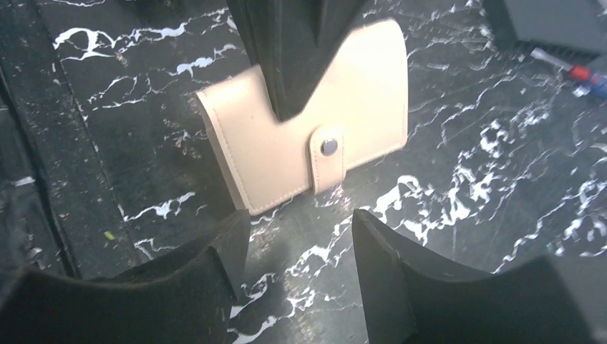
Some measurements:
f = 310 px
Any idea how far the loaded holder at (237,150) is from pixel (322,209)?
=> About 10.8 centimeters.
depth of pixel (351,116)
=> About 16.0 centimeters.
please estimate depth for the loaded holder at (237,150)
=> About 14.2 centimeters.
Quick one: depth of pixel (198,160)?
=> About 21.7 centimeters.
